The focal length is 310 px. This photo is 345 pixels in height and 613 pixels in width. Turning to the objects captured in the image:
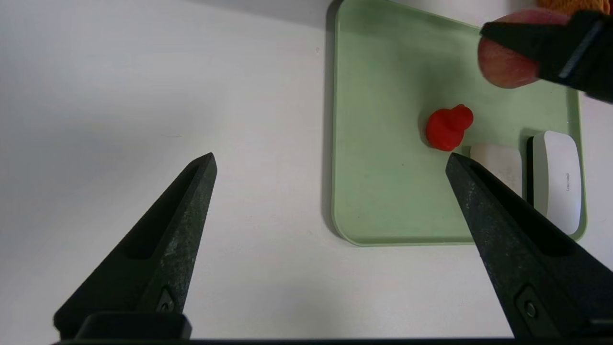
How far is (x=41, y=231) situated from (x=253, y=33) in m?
0.25

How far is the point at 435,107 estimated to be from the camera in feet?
1.19

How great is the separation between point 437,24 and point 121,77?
352 millimetres

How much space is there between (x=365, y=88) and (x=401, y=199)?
126 mm

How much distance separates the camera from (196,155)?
0.905ft

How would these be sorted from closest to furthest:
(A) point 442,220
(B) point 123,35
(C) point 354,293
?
(B) point 123,35 < (C) point 354,293 < (A) point 442,220

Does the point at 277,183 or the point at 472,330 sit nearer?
the point at 277,183

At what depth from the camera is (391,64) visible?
0.35 meters

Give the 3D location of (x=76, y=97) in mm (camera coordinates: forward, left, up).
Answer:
(251, 186, 60)

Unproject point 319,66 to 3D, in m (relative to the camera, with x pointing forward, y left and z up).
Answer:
(0.323, -0.017, 0.108)

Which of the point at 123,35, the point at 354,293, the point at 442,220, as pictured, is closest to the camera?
the point at 123,35

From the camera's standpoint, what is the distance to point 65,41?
25.3cm

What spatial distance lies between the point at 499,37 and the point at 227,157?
0.26m

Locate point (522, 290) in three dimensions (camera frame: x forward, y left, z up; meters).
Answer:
(0.079, -0.057, -0.031)

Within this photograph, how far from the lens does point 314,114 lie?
0.32 m

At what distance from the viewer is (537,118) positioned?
0.42m

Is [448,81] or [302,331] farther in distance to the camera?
[448,81]

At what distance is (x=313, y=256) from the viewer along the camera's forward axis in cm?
30.1

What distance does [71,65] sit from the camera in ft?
0.83

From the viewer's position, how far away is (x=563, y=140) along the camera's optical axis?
394 mm

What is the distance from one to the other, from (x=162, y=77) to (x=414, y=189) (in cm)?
27.8

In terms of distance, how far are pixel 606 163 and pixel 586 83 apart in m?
0.34

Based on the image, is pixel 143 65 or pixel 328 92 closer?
pixel 143 65
